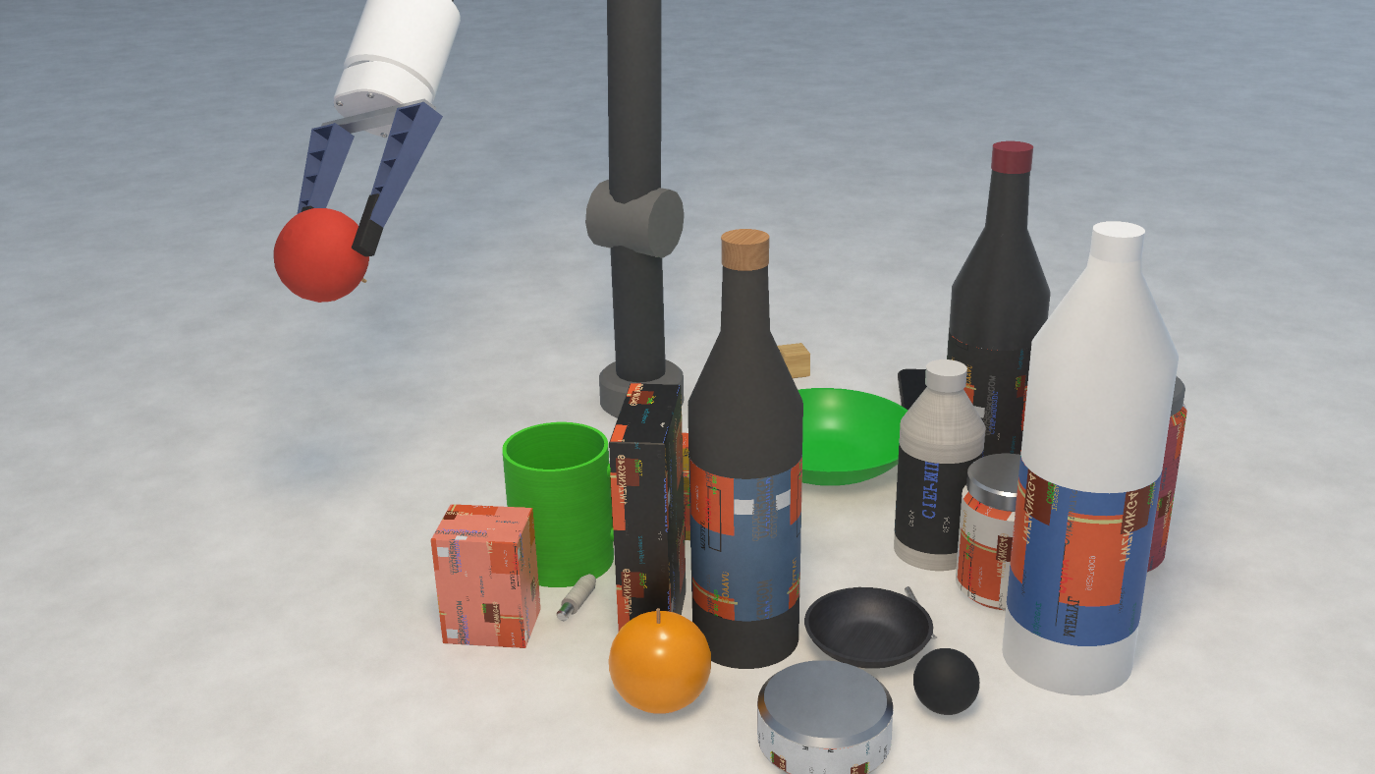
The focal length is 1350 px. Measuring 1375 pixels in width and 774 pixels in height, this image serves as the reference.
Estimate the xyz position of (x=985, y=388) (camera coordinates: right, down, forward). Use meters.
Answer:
(0.234, 0.001, 1.059)

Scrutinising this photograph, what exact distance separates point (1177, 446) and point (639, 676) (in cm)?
43.1

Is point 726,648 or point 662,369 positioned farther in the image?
point 662,369

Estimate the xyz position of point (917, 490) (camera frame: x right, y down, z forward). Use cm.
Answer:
(17.3, 7.8, 101.5)

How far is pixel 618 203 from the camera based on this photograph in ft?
3.955

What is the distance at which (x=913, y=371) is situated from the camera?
4.423 ft

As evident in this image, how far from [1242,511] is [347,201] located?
1304mm

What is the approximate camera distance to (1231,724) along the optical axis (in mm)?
869

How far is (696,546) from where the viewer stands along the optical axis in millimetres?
913

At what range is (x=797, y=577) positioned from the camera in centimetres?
92.8

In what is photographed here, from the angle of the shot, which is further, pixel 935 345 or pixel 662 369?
pixel 935 345

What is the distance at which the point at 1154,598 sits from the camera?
998 millimetres

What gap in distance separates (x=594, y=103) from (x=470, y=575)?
1637mm

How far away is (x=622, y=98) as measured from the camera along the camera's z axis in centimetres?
116.8

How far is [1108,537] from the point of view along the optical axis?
845 mm

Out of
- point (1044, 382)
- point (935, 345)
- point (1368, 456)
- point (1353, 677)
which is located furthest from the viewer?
point (935, 345)

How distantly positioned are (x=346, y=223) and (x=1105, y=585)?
54.7 cm

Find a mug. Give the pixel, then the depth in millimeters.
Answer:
(563, 498), 994 millimeters

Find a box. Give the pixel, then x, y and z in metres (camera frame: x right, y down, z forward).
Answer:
(648,502), at (-0.025, 0.076, 0.883)
